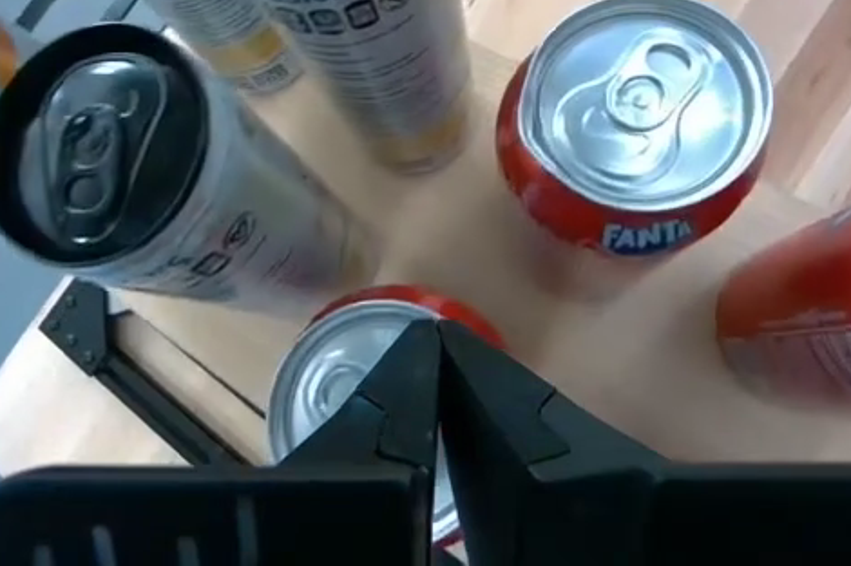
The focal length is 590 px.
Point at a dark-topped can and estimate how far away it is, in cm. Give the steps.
Position in the image: (151, 192)
Opposite edges: (110, 285), (246, 108)
Size in pixels = sqrt((246 - 110)^2 + (285 - 108)^2) = 223 px
Real size: about 4.8 cm
Distance from the camera = focal length * real size / size in pixels = 590 * 4.8 / 223 = 12.7 cm
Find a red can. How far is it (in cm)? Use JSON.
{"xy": [638, 98], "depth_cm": 13.2}
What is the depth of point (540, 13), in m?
0.428
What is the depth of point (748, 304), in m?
0.196
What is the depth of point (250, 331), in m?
0.271
